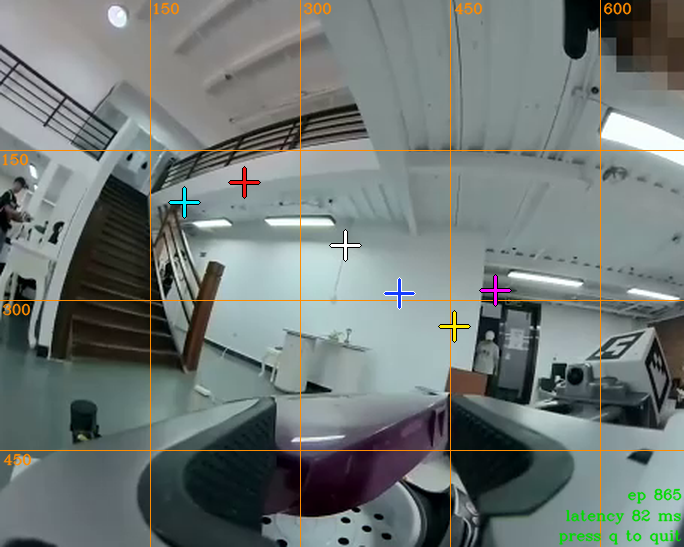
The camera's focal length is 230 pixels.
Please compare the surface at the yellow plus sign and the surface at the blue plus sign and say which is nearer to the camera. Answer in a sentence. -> When the surface at the yellow plus sign and the surface at the blue plus sign are compared by distance to the camera, the closer is the surface at the yellow plus sign.
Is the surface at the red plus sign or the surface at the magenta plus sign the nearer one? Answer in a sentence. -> Out of the surface at the red plus sign and the surface at the magenta plus sign, closest to the camera is the surface at the red plus sign.
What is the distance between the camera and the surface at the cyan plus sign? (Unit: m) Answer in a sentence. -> The surface at the cyan plus sign appears at a camera distance of 3.69m.
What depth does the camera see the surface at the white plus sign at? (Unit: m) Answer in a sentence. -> The distance between the lens and the surface at the white plus sign is 3.47m.
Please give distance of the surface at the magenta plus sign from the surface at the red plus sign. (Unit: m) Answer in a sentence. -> The vector from the surface at the magenta plus sign to the surface at the red plus sign has a length of 4.75m.
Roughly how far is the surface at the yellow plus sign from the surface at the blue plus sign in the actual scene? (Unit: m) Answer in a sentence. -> Measured point to point, the surface at the yellow plus sign and the surface at the blue plus sign are 0.83m apart.
